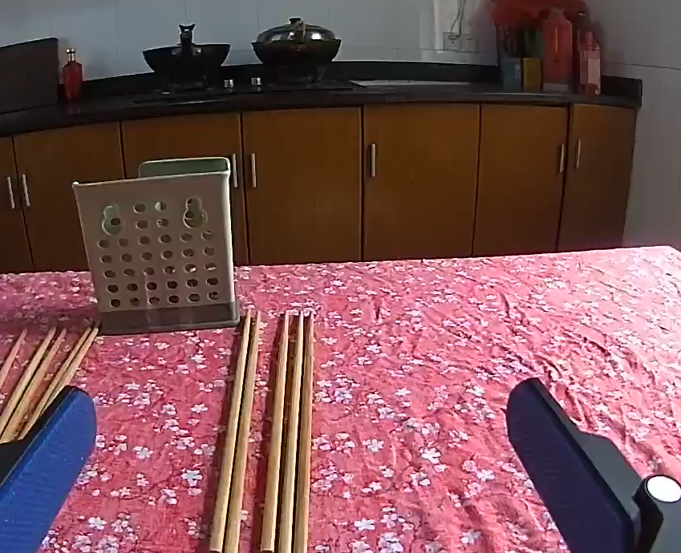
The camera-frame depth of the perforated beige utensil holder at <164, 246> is 0.399m.
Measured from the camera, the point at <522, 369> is 0.378m away.
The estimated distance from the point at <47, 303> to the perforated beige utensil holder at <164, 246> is 0.187m.
